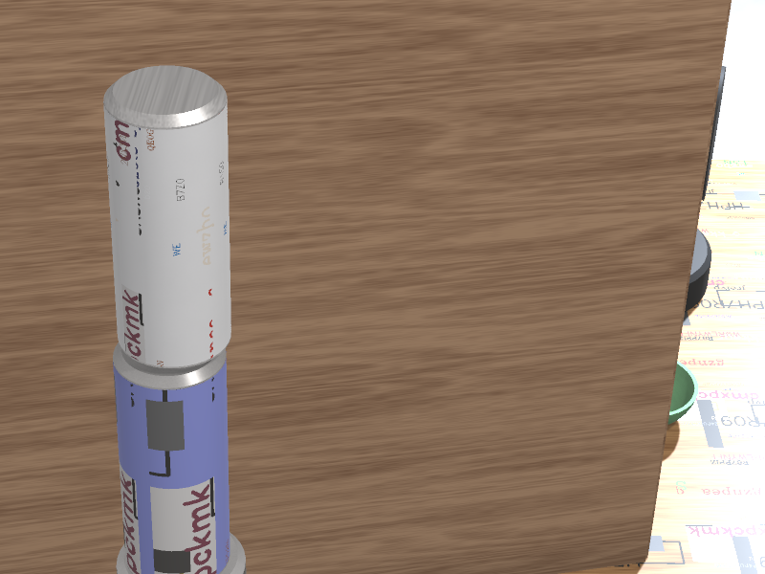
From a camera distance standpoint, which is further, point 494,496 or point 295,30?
point 494,496

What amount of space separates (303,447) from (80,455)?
133mm

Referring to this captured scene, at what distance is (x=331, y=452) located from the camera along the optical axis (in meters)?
1.120

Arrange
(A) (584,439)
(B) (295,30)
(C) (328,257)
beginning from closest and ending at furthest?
(B) (295,30) → (C) (328,257) → (A) (584,439)

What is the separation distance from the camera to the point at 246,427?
1094mm

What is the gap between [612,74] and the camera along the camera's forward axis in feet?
3.325

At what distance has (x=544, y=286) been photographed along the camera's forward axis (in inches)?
42.72

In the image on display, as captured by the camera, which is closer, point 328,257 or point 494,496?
point 328,257

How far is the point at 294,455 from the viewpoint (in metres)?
1.115

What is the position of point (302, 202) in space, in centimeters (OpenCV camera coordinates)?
(-4.4, -4.7, 101.5)

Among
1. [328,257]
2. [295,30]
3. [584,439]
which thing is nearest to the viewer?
[295,30]

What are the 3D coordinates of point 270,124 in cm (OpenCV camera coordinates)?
(-6.0, -8.6, 98.3)

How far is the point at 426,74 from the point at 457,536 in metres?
0.337

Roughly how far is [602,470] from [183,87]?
0.488 m

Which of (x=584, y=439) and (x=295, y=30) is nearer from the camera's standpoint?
(x=295, y=30)

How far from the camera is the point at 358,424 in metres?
1.112

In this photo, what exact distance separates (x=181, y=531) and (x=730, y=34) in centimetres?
311.7

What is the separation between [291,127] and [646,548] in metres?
0.419

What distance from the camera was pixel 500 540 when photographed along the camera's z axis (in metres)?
1.193

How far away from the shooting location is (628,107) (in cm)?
102.8

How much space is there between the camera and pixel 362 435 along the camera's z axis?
1118mm

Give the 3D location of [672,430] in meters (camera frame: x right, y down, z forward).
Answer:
(0.213, 0.105, 1.352)

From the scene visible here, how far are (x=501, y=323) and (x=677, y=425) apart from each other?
1.024 ft
